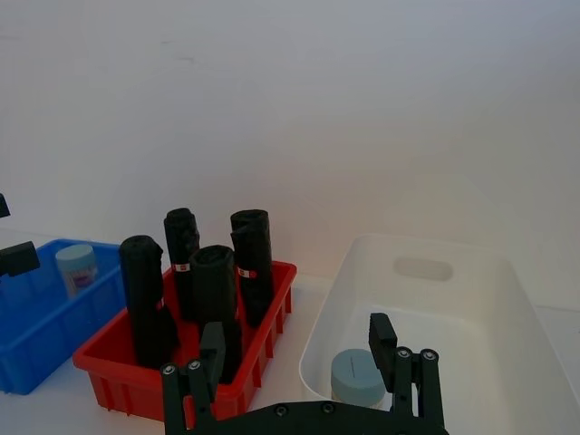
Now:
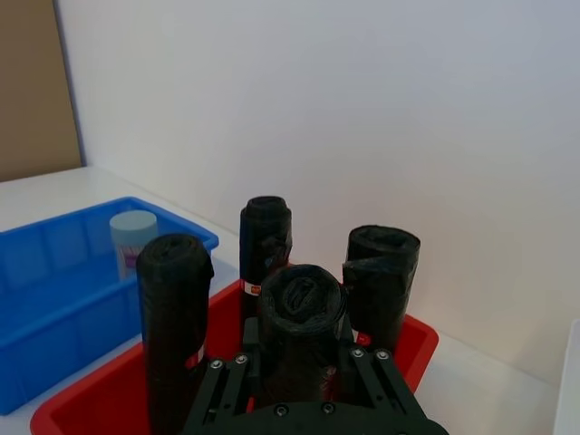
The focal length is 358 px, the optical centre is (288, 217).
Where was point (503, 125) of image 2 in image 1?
[304, 142]
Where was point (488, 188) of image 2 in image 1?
[307, 179]
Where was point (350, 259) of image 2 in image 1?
[233, 230]
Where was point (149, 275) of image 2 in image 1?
[129, 258]
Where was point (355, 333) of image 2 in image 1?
[247, 271]
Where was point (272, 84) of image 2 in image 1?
[158, 135]
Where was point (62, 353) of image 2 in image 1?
[56, 345]
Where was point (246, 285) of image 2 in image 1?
[177, 266]
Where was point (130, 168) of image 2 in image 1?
[35, 220]
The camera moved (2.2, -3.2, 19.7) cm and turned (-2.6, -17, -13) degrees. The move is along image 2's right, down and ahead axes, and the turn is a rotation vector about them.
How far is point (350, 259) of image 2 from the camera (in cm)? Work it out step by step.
In image 1: (233, 230)
Lens distortion: small
Without the rotation = (233, 230) rotated by (2.6, 17, 13) degrees = (339, 213)
Parallax in y = 213 − 259 = -46 px
Pixels from centre = 213 − 217 = -4 px
Depth = (focal length × move down − pixels from centre × move ahead) ÷ parallax = (358 × (-3.2) − (-4) × 19.7) ÷ (-46) = (-1145.6 − (-78.8)) ÷ (-46) = -1066.8 ÷ (-46) = 23.2 cm
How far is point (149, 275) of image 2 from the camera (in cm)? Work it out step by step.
In image 1: (129, 258)
Lens distortion: small
Without the rotation = (129, 258) rotated by (2.6, 17, 13) degrees = (241, 217)
Parallax in x = 241 − 149 = 92 px
Pixels from centre = 241 − 288 = -47 px
Depth = (focal length × move right − pixels from centre × move ahead) ÷ parallax = (358 × 2.2 − (-47) × 19.7) ÷ 92 = (787.6 − (-925.9)) ÷ 92 = 1713.5 ÷ 92 = 18.6 cm
